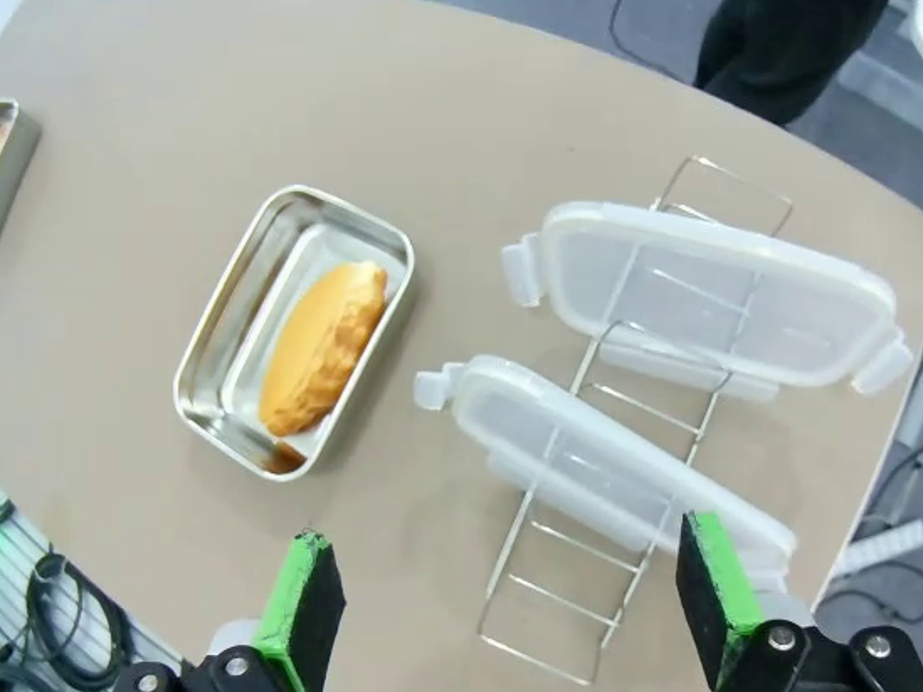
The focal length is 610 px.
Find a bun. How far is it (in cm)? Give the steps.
Location: (323, 346)
Endpoints: (273, 434), (365, 260)
Size in the image = sqrt((365 - 273)^2 + (434 - 260)^2) = 197 px
True size: about 14.2 cm
Depth = focal length * true size / size in the image = 610 * 14.2 / 197 = 44.0 cm
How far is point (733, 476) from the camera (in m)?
0.40
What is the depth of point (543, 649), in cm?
39.8
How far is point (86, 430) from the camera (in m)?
0.47
